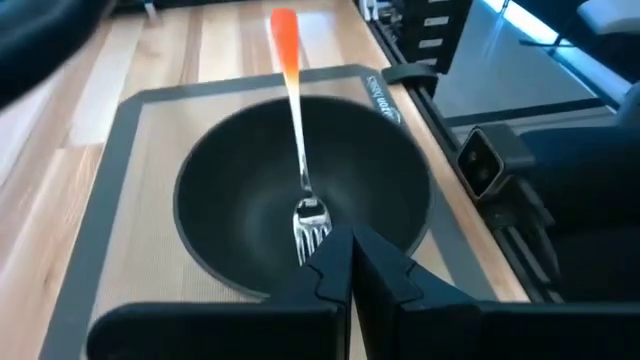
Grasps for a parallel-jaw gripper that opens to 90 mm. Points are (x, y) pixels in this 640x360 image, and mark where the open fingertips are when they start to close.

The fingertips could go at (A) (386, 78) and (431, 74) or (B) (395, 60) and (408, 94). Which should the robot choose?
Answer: B

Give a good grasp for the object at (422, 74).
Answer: [[403, 61], [421, 92]]

